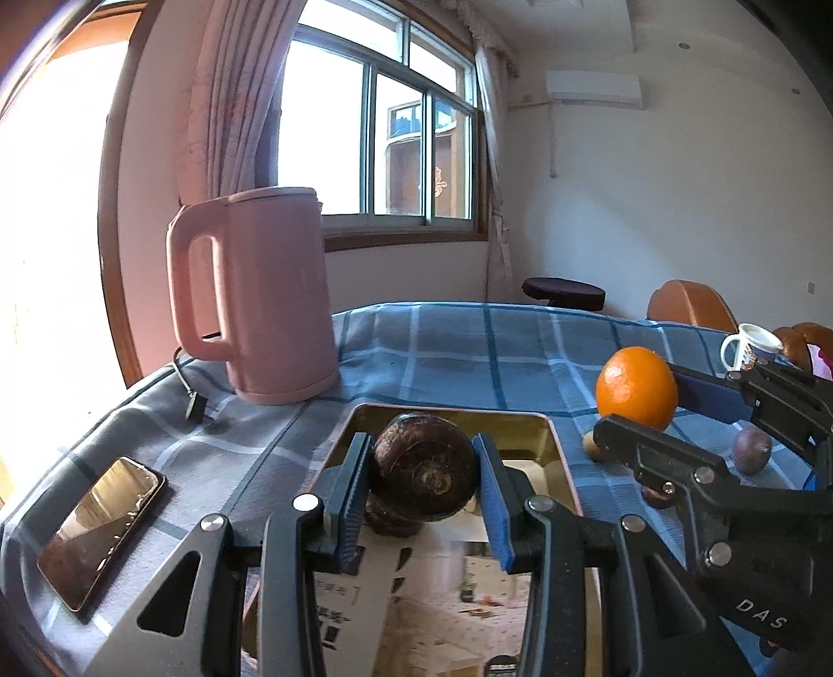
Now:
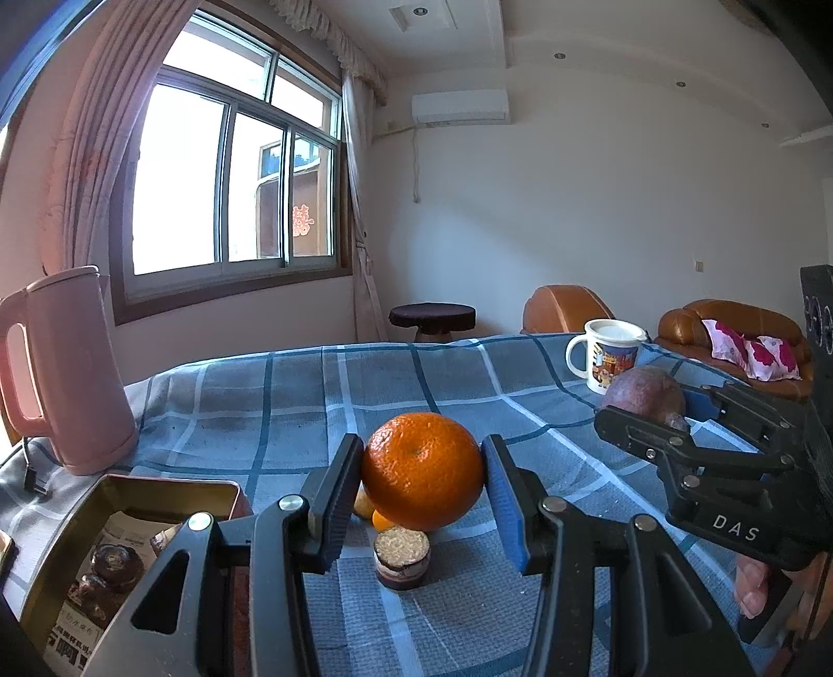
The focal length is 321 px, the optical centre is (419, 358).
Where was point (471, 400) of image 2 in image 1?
hidden
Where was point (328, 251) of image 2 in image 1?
[466, 215]
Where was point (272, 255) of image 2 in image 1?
[410, 212]
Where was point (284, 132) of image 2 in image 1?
[423, 94]
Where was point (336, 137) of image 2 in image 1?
[473, 104]
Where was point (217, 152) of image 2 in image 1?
[361, 109]
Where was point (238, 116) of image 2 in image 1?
[379, 76]
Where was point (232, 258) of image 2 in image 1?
[377, 211]
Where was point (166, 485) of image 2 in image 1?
[455, 416]
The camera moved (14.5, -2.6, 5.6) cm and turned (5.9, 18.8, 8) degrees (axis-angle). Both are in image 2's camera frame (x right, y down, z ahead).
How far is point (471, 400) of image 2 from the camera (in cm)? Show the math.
In image 1: hidden, so can't triangulate
Estimated depth ≈ 41.4 cm
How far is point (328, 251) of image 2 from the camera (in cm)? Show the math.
In image 1: (466, 215)
Lens distortion: too large to triangulate
Estimated depth ≈ 223.0 cm
